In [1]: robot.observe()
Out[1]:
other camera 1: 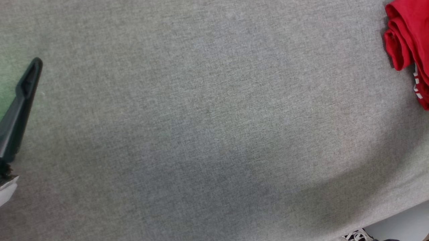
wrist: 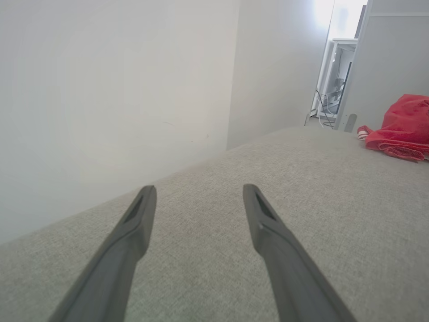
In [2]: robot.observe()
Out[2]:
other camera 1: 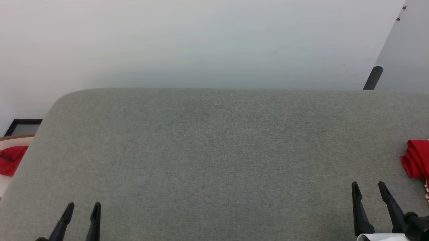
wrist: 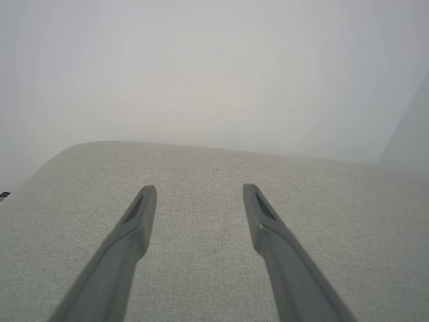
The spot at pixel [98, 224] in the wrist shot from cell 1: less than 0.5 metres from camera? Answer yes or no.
Yes.
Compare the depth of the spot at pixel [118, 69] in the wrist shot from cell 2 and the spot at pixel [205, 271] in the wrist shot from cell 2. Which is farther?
The spot at pixel [118, 69] in the wrist shot from cell 2.
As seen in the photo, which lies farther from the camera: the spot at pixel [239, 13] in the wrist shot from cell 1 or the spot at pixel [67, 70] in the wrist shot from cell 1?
The spot at pixel [239, 13] in the wrist shot from cell 1.
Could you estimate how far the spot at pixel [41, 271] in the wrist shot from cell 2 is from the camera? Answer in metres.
0.207 metres.
